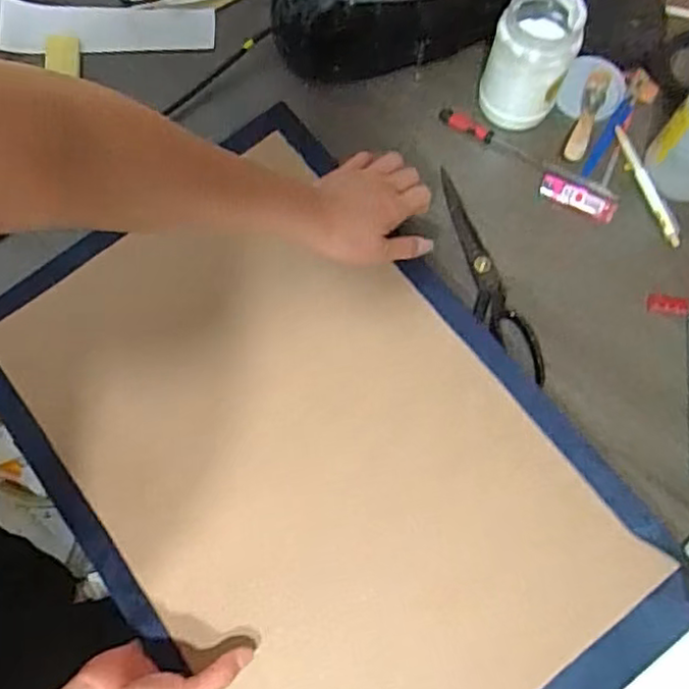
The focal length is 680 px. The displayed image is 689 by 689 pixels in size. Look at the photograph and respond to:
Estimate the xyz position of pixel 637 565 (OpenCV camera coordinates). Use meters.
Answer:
(0.235, 0.177, 0.553)

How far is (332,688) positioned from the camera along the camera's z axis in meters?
0.544

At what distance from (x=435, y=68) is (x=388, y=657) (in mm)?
585

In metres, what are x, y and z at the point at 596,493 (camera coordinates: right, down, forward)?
(0.209, 0.124, 0.571)

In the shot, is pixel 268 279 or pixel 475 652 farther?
pixel 268 279

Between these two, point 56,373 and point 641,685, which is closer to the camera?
point 641,685

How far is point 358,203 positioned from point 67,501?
36.6 cm

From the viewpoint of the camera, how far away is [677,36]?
0.742 metres

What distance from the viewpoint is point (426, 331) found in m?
0.617

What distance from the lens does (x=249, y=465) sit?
604 millimetres

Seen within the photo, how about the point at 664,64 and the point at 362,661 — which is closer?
the point at 362,661

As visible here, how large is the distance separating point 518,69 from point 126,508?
542mm

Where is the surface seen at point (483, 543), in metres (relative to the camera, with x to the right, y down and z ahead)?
(0.115, 0.165, 0.565)

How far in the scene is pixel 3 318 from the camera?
621 millimetres

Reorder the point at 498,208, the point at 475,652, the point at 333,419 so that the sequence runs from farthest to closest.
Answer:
the point at 498,208 → the point at 333,419 → the point at 475,652

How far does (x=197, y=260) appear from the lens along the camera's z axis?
2.089 feet

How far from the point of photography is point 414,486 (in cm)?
58.6

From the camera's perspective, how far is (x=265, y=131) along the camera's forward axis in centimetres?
69.0

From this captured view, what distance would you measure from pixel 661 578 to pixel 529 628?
4.44 inches

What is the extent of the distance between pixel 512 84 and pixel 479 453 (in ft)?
1.174

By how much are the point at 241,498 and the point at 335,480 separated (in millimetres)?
86

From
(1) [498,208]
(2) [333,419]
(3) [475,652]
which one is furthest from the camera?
(1) [498,208]

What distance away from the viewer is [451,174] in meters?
0.695
